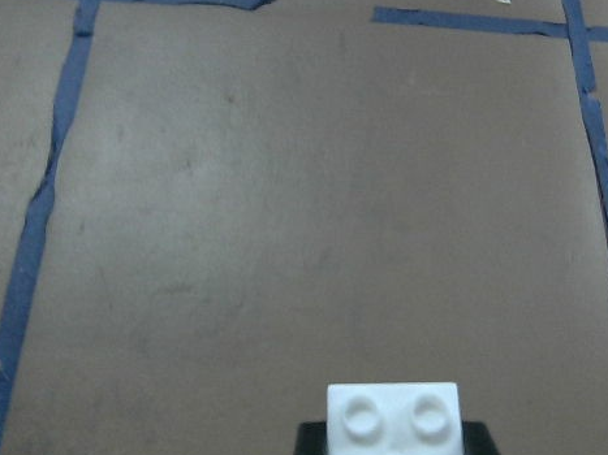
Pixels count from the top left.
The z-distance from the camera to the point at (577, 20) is 30.3 cm.
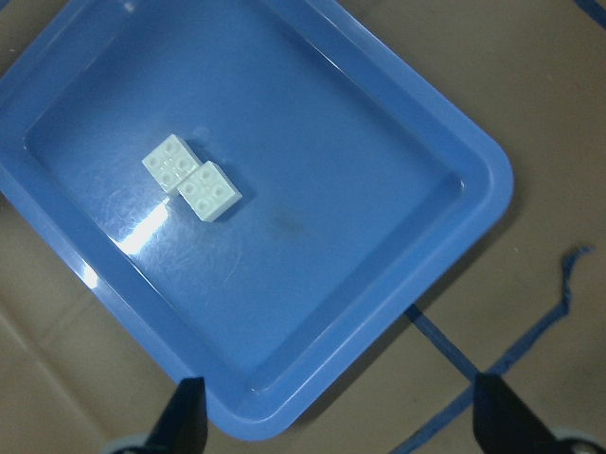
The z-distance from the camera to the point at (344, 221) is 32.0 cm.
